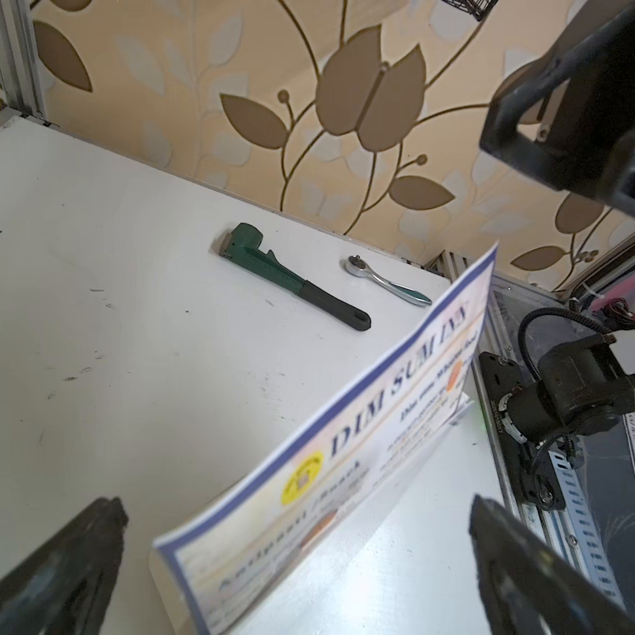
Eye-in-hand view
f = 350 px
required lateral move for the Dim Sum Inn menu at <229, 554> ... left
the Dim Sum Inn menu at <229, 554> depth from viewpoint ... 0.135 m
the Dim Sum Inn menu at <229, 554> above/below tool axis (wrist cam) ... down by 0.049 m
